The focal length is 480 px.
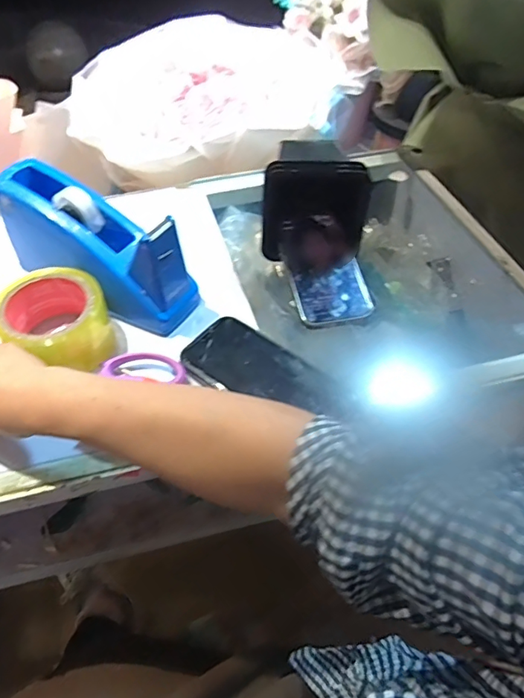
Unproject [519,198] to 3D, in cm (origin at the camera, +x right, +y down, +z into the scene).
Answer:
(38.4, -22.3, 77.5)

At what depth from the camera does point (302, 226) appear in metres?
0.55

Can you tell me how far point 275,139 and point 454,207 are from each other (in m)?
0.33

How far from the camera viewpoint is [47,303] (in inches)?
18.46

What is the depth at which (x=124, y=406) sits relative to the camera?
30.9 cm

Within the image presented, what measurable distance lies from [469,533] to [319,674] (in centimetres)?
31.9

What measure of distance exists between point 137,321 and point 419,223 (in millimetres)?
424

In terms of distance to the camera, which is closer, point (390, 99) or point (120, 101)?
point (120, 101)

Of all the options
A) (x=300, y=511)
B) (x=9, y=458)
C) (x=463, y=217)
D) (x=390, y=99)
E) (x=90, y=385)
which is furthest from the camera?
(x=390, y=99)

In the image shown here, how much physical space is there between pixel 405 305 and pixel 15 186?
1.460ft

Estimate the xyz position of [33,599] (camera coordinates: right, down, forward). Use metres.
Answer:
(-0.512, 0.563, 0.984)

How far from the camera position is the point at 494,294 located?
0.56 m

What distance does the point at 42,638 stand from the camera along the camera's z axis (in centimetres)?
95.1

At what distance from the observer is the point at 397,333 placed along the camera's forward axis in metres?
0.56

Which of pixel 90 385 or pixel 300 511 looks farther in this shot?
pixel 90 385

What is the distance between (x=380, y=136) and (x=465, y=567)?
1338mm

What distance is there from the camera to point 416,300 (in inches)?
23.41

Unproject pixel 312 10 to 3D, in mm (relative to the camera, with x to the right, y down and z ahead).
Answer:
(120, -850, 1299)

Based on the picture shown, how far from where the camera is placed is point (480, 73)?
0.65 metres

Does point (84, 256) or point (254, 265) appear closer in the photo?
point (84, 256)

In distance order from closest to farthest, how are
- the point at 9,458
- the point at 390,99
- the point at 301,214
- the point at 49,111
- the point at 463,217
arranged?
the point at 9,458 → the point at 301,214 → the point at 463,217 → the point at 49,111 → the point at 390,99

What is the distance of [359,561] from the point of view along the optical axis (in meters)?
0.23

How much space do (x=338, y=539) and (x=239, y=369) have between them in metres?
0.22
